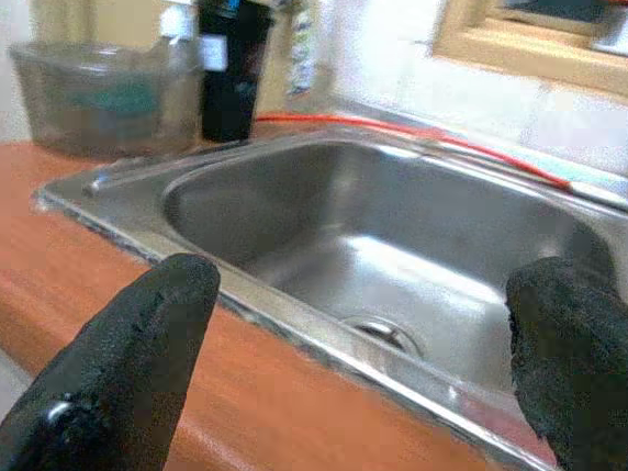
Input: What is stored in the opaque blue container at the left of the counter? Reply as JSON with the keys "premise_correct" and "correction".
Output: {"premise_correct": false, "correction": "The container at the left is clear and see-through, not opaque blue."}
Input: Which is nearer in depth, the point at <146, 291> or the point at <322, 198>?
Output: The point at <146, 291>
Input: Am I right that the sink at <382, 246> is closer to the camera than the point at <621, 270>, or not?
Output: No
Input: depth from camera for the point at <474, 312>
Use mm.
Output: 546 millimeters
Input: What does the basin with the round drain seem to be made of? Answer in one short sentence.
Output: It seems to be made of stainless steel.
Input: Assess if the point at <595, 387> is at a larger distance from the camera than the point at <508, 183>.
Output: No
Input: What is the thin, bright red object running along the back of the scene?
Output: A red hose or cable
